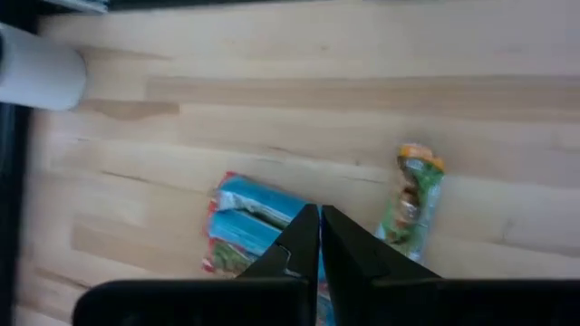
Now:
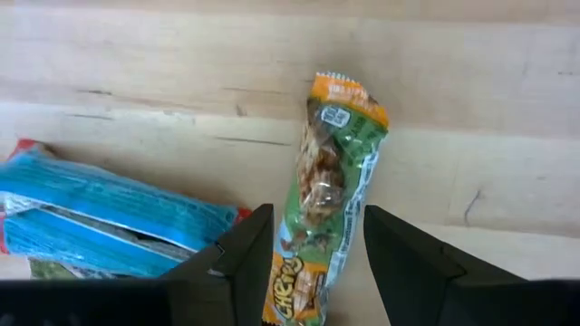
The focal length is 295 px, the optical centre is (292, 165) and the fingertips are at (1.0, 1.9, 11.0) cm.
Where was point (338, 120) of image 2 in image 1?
[416, 166]
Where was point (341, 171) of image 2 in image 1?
[417, 196]
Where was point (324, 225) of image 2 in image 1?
[406, 230]
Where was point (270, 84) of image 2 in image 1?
[375, 148]
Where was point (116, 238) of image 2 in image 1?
[275, 230]
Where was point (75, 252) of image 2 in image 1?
[246, 236]
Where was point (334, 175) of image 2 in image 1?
[413, 198]
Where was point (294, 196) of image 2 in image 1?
[389, 210]
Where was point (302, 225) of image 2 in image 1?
[393, 230]
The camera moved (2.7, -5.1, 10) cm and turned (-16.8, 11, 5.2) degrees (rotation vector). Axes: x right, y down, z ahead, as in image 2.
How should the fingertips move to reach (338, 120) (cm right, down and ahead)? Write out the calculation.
Match in image 1: (416, 166)
Lens distortion: small
Without the rotation = (416, 166) rotated by (16.8, -11, -5.2) degrees = (353, 71)
Parallax in y = 71 - 120 = -49 px
Pixels from centre = 71 - 165 = -94 px
Depth = (focal length * move down - pixels from centre * move ahead) / parallax = (295 * (-5.1) - (-94) * 10) / (-49) = (-1504.5 - (-940)) / (-49) = -564.5 / (-49) = 11.5 cm
Right of the camera = (x - centre x) * depth / focal length = (338 - 292) * 11.5 / 295 = 1.8 cm
Down from the camera = (y - centre y) * depth / focal length = (120 - 165) * 11.5 / 295 = -1.8 cm
From the fingertips = (right, down, depth) - fingertips = (1.8, -1.8, 11.5) - (1.0, 1.9, 11.0) = (0.8, -3.7, 0.5) cm
If I closed now, would that point be between the fingertips? no
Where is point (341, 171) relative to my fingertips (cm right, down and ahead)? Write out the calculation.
Match in image 1: (417, 196)
Lens distortion: small
Without the rotation = (417, 196) rotated by (16.8, -11, -5.2) degrees = (354, 101)
Parallax in y = 101 - 171 = -70 px
Pixels from centre = 101 - 165 = -64 px
Depth = (focal length * move down - pixels from centre * move ahead) / parallax = (295 * (-5.1) - (-64) * 10) / (-70) = (-1504.5 - (-640)) / (-70) = -864.5 / (-70) = 12.3 cm
Right of the camera = (x - centre x) * depth / focal length = (341 - 292) * 12.3 / 295 = 2.0 cm
Down from the camera = (y - centre y) * depth / focal length = (171 - 165) * 12.3 / 295 = 0.3 cm
From the fingertips = (right, down, depth) - fingertips = (2.0, 0.3, 12.3) - (1.0, 1.9, 11.0) = (1.0, -1.6, 1.3) cm
If I closed now, would that point be between the fingertips? no
